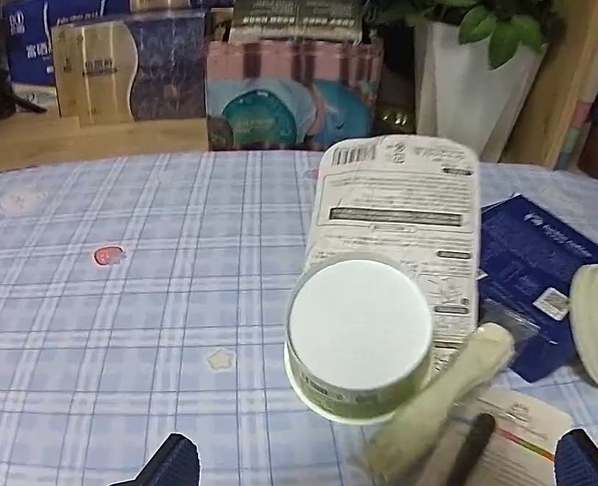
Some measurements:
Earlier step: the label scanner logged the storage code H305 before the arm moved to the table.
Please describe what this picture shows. A table with a blue and white checked cloth holds a round white-topped tub, a printed card, a dark blue packet and other small items, with boxes and a potted plant behind.
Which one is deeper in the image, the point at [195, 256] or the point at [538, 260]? the point at [195, 256]
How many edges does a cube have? 12 edges
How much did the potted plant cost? I can't tell the plant's price from the photo.
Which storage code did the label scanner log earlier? H305
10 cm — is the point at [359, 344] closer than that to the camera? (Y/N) N
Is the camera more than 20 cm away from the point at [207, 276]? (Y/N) Y
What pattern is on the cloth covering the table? Blue and white checks
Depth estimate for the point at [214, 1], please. roughly 59.4 cm
